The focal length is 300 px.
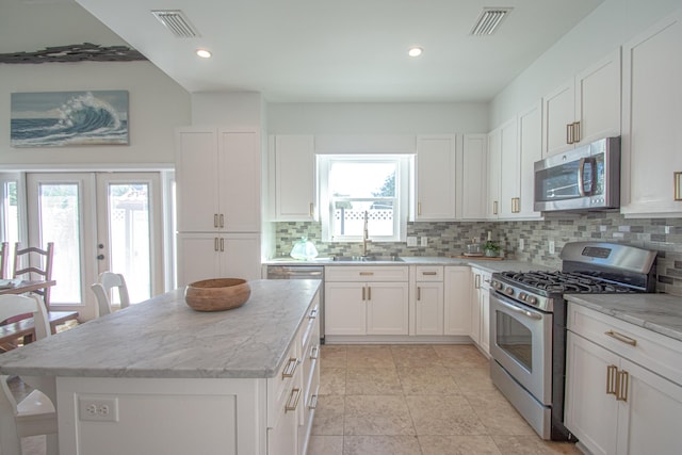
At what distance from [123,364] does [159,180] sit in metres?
3.45

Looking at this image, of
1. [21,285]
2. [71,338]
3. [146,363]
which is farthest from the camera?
[21,285]

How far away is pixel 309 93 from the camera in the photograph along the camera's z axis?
10.8 ft

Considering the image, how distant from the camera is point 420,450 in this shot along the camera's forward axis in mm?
1754

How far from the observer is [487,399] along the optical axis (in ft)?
7.36

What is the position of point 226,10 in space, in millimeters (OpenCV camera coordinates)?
(-776, -1472, 2000)

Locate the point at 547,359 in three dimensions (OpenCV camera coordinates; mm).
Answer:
(1219, 781, 1746)

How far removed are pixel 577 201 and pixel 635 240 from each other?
0.41 meters

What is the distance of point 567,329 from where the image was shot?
171cm

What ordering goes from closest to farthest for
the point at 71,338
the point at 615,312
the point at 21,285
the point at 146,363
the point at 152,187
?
the point at 146,363
the point at 71,338
the point at 615,312
the point at 21,285
the point at 152,187

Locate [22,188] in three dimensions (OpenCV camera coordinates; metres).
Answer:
(-4.03, -0.50, 3.74)

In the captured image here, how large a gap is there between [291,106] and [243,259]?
1921 millimetres

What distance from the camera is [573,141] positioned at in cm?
203

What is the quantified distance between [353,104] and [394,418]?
10.5 ft

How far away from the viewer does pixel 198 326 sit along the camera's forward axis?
4.00ft

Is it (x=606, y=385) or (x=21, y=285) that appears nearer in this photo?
(x=606, y=385)

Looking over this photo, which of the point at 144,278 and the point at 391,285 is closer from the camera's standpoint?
the point at 391,285

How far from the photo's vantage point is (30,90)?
3.56 m

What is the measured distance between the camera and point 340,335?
10.5ft

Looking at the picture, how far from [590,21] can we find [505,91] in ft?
3.71

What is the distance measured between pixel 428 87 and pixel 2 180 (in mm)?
5376

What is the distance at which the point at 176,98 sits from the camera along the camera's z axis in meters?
3.59

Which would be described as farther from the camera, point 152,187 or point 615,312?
point 152,187
